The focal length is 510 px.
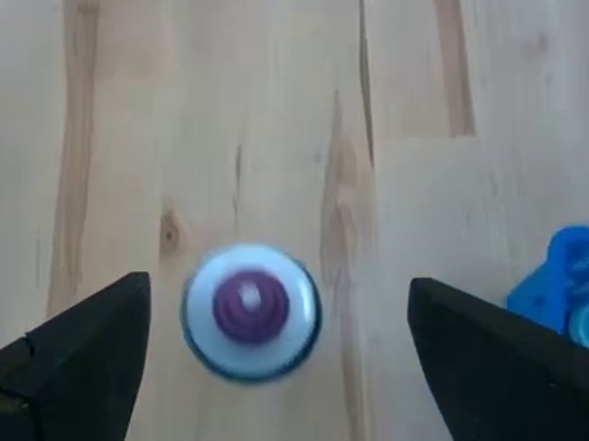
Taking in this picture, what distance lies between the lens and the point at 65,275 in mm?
196

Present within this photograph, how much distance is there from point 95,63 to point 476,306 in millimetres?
193

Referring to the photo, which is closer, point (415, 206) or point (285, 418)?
point (285, 418)

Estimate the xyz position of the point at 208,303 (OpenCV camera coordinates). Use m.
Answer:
(-0.017, 0.016, 0.100)

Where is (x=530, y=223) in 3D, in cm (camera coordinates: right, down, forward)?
(9.4, 0.1, 21.8)

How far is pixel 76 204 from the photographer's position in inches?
7.97

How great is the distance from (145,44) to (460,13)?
0.144 metres

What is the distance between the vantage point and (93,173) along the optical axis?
20.6 centimetres

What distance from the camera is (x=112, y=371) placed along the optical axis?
0.081m

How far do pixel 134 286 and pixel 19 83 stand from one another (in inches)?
6.52

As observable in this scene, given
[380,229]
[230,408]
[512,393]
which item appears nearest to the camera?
[512,393]

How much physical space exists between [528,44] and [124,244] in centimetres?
19.7

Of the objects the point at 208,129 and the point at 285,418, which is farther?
the point at 208,129

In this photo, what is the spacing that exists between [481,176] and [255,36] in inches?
4.52

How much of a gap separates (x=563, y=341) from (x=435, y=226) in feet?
0.443

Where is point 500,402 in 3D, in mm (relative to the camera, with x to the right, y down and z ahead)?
(30, 27, 81)

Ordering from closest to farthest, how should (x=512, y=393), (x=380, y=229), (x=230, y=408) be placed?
(x=512, y=393), (x=230, y=408), (x=380, y=229)

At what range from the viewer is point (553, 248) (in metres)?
0.155

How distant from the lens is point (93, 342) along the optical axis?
0.073 metres

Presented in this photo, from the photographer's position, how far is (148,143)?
0.693ft

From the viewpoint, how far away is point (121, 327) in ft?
0.276

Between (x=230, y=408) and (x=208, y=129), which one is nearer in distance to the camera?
(x=230, y=408)

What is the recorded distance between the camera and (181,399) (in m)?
0.190
